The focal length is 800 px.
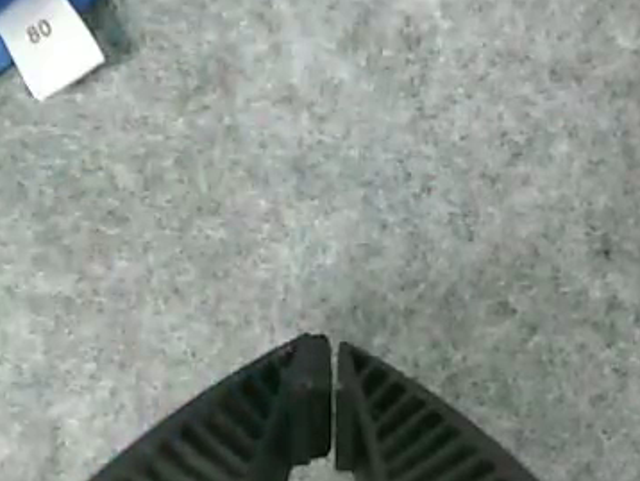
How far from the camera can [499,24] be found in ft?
0.46

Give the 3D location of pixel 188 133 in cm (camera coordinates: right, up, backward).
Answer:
(-2.3, 1.9, -14.4)

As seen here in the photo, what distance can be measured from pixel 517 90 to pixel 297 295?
0.173ft

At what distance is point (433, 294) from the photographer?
0.14 meters

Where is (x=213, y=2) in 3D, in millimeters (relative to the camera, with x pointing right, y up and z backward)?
(-19, 43, -146)

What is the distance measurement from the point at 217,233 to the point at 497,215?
0.160 ft

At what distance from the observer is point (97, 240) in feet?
0.47

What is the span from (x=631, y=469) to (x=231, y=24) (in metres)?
0.10

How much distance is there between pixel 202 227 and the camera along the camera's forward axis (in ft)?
0.47

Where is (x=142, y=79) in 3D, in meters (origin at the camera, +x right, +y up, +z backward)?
(-0.031, 0.029, -0.146)

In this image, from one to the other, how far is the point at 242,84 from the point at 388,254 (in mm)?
40

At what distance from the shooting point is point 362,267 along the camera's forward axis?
13.9 centimetres

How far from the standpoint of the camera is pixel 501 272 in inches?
5.37

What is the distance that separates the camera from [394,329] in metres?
0.14

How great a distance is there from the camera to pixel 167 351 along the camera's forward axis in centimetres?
14.1

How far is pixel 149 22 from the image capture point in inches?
5.77

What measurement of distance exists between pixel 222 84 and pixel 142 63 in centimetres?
1.5

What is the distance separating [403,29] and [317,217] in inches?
1.45
